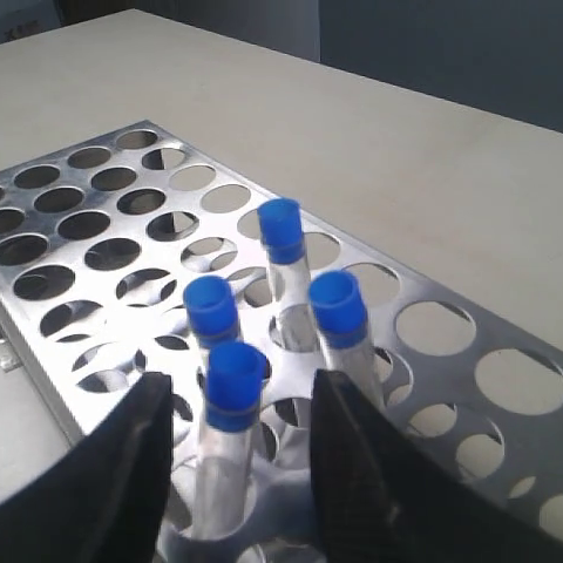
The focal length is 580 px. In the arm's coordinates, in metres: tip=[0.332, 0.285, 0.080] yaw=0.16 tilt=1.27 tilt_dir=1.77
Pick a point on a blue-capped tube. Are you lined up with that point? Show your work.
Blue-capped tube: pixel (339, 310)
Spot straight below the gripper: (243, 410)
Gap right in the image ≈ 0.023 m
Gap up in the image ≈ 0.015 m
Image right, in the arm's axes = (cos(yaw), sin(yaw)) = (cos(0.16), sin(0.16)) = (0.987, 0.159)
Image up, in the arm's axes = (-sin(yaw), cos(yaw)) = (-0.159, 0.987)
Move = gap right · image right + gap up · image up = 0.023 · (0.987, 0.159) + 0.015 · (-0.159, 0.987) = (0.020, 0.018) m
Goal = tip + move = (0.332, 0.285) + (0.020, 0.018) = (0.352, 0.303) m
Distance to move = √(0.020² + 0.018²) = 0.027 m
Lined up (within 0.02 m)? 0.027 ≥ 0.02, so no
